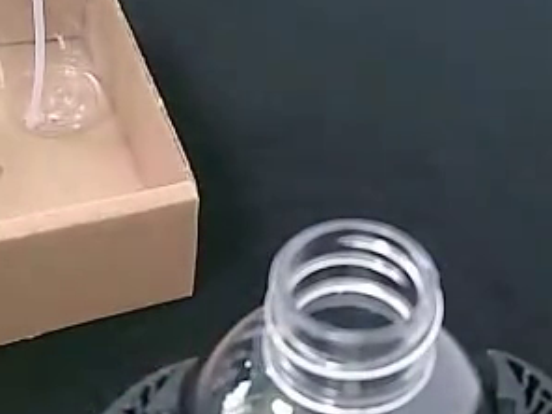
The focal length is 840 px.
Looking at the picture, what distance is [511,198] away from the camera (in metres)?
0.344

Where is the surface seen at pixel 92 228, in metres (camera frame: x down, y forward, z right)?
(0.007, 0.266, -0.055)

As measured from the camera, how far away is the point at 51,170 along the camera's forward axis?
0.334 metres

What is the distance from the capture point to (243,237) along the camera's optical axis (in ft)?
1.080

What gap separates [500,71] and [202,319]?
18.9cm

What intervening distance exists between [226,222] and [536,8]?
20.7 cm

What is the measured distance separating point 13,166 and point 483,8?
0.776 ft

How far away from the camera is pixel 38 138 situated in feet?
1.124

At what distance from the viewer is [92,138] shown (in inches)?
13.56

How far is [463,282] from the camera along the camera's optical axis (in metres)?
0.317

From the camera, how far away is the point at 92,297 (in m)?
0.291

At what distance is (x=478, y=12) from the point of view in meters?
0.420

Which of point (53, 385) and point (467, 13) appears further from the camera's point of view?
point (467, 13)

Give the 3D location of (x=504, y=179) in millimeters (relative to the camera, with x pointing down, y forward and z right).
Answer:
(-12, 351, 97)

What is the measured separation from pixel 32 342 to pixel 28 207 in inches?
2.10
